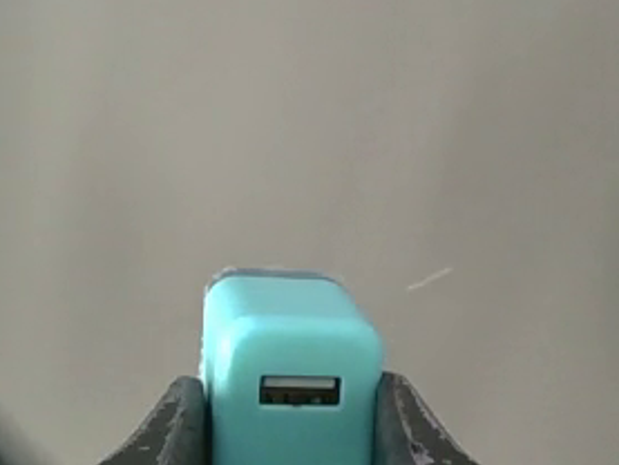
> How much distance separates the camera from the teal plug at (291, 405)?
Roughly 127 millimetres from the viewpoint.
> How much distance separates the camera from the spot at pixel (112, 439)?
Roughly 422 millimetres from the viewpoint.
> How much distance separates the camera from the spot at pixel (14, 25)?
Roughly 457 millimetres from the viewpoint.
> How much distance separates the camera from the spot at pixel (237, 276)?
Roughly 155 millimetres from the viewpoint.
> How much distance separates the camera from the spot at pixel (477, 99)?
Roughly 286 millimetres from the viewpoint.
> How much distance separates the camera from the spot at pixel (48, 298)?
Roughly 452 millimetres from the viewpoint.
